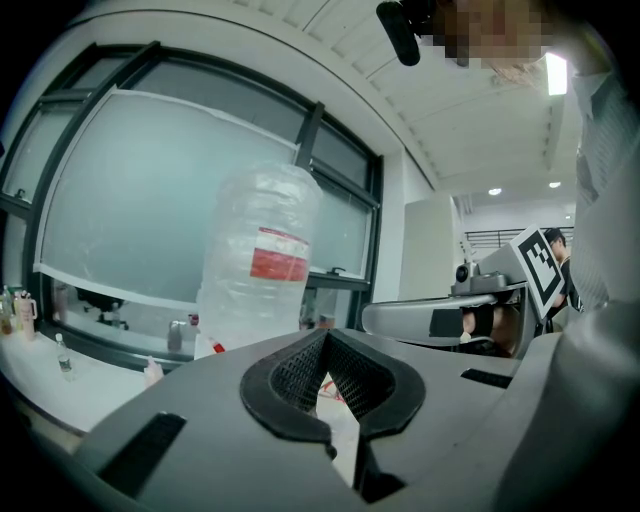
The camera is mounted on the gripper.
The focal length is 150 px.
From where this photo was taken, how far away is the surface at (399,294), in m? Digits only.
1.123
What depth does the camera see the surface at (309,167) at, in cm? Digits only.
98.5
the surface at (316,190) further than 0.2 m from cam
yes
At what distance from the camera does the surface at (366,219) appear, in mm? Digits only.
1438
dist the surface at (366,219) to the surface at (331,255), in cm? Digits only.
56.4
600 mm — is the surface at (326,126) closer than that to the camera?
no
